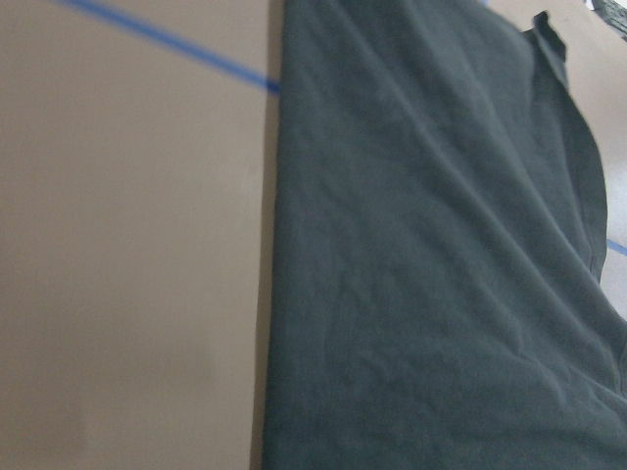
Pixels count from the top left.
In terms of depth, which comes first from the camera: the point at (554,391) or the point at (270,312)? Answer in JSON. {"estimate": "point at (270,312)"}
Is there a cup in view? No, there is no cup in view.
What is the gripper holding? No gripper or held object visible
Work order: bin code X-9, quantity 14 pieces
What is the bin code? X-9
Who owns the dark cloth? The photo can't show who owns it.
